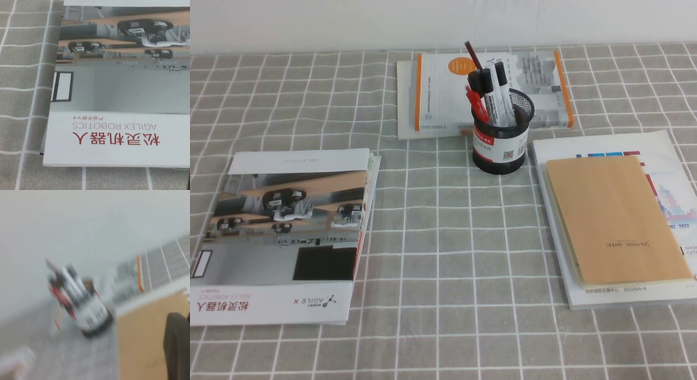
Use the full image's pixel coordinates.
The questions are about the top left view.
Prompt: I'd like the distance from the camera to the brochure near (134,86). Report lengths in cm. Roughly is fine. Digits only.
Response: 31

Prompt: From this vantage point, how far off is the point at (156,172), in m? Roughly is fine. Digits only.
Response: 0.26

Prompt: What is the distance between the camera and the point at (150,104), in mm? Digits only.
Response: 290

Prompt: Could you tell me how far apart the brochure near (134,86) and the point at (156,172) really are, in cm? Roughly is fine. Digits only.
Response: 8

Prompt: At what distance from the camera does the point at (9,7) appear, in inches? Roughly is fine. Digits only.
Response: 18

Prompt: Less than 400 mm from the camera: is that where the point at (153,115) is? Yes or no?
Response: Yes.

